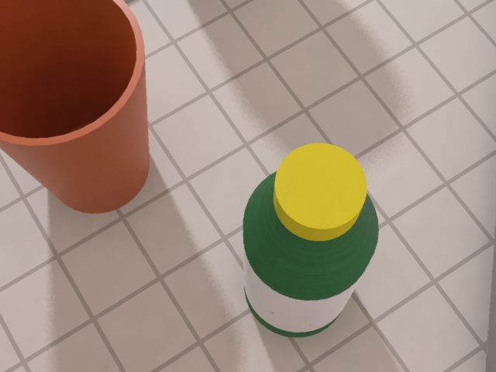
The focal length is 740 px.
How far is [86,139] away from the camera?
0.926 ft

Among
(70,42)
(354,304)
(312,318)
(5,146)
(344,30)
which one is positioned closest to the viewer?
(5,146)

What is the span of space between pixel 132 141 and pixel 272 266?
0.303 feet

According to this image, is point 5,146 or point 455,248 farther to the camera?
point 455,248

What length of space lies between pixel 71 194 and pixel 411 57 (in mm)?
202

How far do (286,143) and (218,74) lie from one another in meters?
0.056

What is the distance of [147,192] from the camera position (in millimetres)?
387

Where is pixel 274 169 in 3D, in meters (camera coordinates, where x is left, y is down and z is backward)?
(-0.014, -0.009, -0.392)

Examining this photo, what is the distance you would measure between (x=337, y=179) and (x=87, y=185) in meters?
0.136

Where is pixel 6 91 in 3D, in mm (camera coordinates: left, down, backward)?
(109, -43, -334)

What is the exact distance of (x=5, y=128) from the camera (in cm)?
33.2

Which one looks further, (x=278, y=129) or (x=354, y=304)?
(x=278, y=129)

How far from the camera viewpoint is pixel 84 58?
349mm

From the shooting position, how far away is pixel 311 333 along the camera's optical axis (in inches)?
13.96

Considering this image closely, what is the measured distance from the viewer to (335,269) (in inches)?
10.38

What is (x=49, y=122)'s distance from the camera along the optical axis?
0.378 meters

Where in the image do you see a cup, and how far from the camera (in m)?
[68,92], 0.370 m

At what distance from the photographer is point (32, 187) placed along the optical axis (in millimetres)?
388
